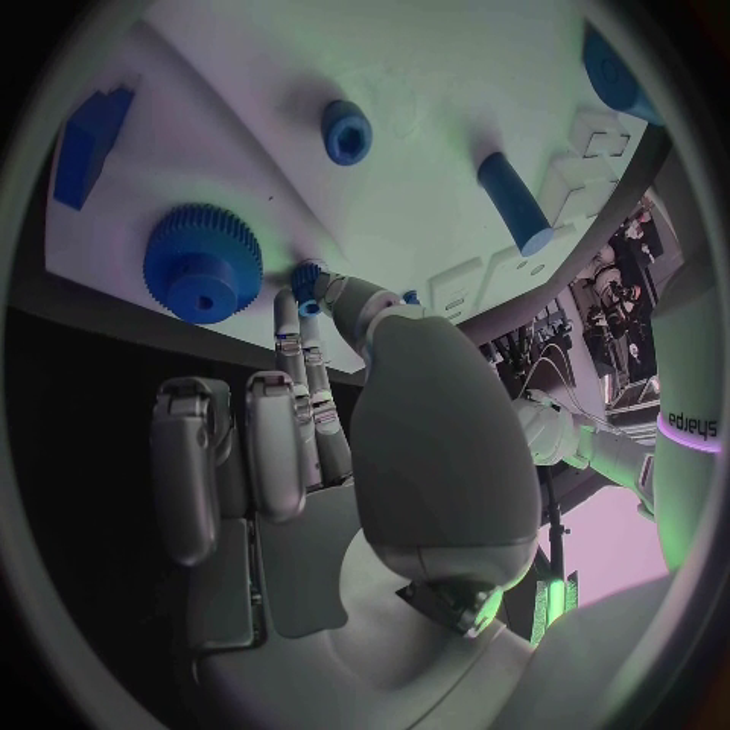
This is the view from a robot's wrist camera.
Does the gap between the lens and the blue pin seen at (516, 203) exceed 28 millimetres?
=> Yes
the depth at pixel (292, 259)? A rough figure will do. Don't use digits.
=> One hundred nine millimetres
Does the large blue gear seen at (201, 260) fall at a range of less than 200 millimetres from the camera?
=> Yes
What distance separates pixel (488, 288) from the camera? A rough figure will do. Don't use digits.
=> One hundred ninety-nine millimetres
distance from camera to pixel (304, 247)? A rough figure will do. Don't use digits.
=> One hundred four millimetres
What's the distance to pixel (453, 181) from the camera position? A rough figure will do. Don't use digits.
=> Eighty-one millimetres
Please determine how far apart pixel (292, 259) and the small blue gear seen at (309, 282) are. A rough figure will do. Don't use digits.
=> Sixteen millimetres
